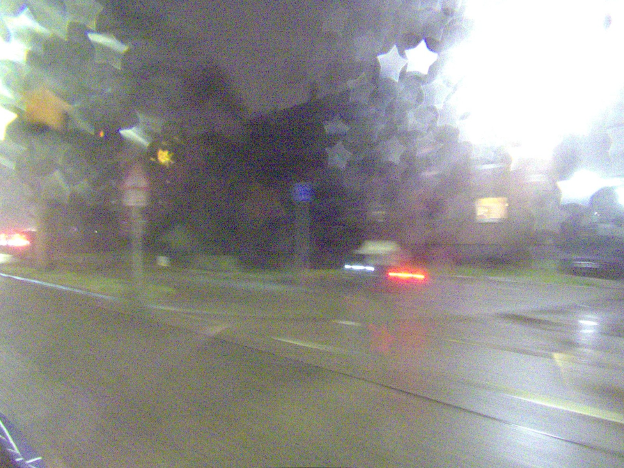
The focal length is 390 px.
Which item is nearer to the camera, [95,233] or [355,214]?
[355,214]

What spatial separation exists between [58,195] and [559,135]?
4195 centimetres

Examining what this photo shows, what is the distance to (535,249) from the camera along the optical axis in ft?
51.5

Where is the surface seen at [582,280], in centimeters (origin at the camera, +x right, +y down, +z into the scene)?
(847, 140, 1220)

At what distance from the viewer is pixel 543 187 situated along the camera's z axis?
739 inches

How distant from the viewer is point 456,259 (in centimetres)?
1603

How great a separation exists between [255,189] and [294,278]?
14.1ft

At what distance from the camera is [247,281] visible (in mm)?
12986

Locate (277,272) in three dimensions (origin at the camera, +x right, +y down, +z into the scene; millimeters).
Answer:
(-1318, 1437, 14830)

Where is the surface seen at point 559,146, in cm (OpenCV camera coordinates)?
(1241, -431, 1959)

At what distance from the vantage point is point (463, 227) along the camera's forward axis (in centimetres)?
1789

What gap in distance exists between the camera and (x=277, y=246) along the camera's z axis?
50.9 ft

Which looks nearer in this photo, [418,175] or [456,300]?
[456,300]

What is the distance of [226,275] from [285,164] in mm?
7001

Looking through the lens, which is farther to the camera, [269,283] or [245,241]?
[245,241]

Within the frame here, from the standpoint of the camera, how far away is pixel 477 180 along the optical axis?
68.1 feet

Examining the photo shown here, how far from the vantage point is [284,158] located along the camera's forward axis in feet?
50.9

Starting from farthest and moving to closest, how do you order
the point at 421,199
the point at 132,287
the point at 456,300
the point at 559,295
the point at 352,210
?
the point at 421,199
the point at 352,210
the point at 132,287
the point at 559,295
the point at 456,300

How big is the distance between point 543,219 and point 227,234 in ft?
47.1

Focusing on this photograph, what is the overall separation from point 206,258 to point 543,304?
13325 mm

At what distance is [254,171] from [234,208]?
7.02 feet

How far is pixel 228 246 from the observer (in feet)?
56.3

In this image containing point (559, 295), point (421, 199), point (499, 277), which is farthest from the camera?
point (421, 199)
